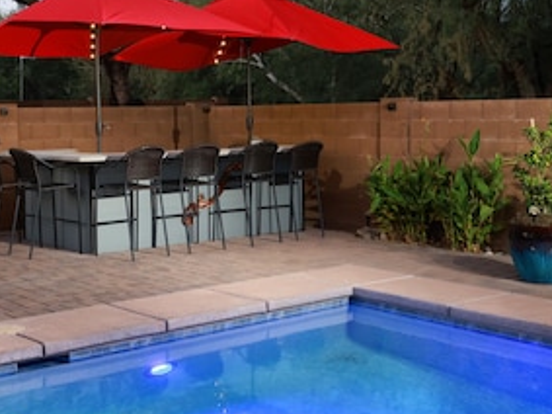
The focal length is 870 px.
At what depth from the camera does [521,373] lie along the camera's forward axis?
15.5 ft

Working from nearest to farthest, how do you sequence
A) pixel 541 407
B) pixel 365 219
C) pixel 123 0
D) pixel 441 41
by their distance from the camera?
pixel 541 407, pixel 123 0, pixel 365 219, pixel 441 41

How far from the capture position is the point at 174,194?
26.2 ft

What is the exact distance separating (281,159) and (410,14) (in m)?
4.71

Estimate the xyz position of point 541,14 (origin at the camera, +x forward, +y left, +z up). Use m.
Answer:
(11.93, -3.56, 2.60)

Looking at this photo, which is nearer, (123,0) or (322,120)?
(123,0)

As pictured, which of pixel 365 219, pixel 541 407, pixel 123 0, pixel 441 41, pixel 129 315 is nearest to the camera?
pixel 541 407

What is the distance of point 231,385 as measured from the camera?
452 centimetres

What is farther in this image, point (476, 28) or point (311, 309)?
point (476, 28)

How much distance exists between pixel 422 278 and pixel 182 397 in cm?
261

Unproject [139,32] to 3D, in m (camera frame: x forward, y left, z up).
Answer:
(8.74, 1.41, 1.80)

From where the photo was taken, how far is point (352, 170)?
9.00m

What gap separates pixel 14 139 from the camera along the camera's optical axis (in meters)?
8.88

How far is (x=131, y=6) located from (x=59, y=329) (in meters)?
3.30

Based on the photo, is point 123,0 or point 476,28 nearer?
point 123,0

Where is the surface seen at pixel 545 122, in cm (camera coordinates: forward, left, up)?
(734, -219, 71)

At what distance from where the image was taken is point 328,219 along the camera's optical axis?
9329mm

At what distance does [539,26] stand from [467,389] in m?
8.87

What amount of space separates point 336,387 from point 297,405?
12.8 inches

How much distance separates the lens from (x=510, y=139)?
7616 millimetres

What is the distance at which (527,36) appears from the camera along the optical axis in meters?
11.8

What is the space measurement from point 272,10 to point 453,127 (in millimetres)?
2041

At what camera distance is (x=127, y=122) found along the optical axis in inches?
382
